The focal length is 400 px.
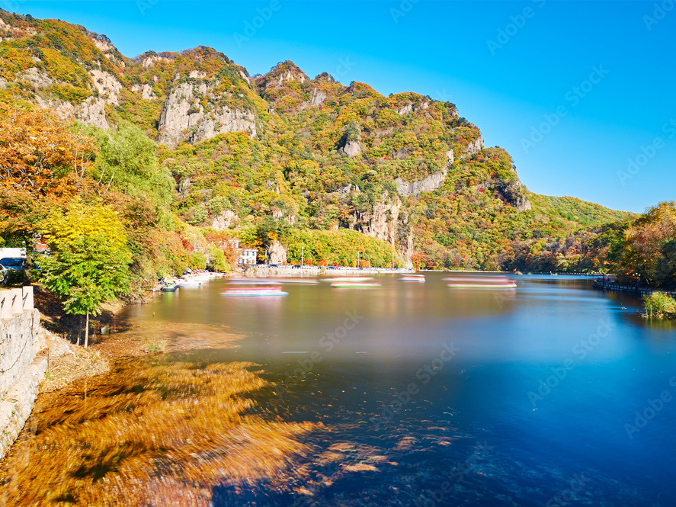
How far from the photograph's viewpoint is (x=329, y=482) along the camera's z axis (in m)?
7.64

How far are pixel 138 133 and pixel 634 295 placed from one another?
59.5 metres

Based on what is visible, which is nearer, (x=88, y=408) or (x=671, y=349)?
(x=88, y=408)

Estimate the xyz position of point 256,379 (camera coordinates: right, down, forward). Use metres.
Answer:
(-2.80, 4.36, 14.01)

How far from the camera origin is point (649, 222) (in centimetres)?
5390

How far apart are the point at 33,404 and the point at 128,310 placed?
20.8 m

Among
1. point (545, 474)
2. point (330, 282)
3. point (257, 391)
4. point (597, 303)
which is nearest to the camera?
point (545, 474)

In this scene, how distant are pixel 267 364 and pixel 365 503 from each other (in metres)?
9.74

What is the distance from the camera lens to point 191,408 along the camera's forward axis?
10.8 metres

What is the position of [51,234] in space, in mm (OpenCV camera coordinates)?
(-10877, -718, 15760)

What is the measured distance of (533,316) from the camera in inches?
1347

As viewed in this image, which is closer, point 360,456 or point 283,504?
point 283,504

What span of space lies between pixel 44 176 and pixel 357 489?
2098cm

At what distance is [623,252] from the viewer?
57.8 metres

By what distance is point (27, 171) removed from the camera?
1993 centimetres

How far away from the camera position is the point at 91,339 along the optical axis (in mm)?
18165

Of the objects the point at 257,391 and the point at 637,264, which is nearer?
the point at 257,391

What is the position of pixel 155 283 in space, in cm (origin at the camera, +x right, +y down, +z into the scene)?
(-1917, 316, 4326)

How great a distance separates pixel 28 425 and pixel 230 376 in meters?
5.78

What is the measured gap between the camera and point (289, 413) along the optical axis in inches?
428

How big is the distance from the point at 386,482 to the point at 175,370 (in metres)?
9.53

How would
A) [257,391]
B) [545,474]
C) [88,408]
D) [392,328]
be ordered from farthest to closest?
1. [392,328]
2. [257,391]
3. [88,408]
4. [545,474]

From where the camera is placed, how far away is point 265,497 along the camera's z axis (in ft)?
23.5
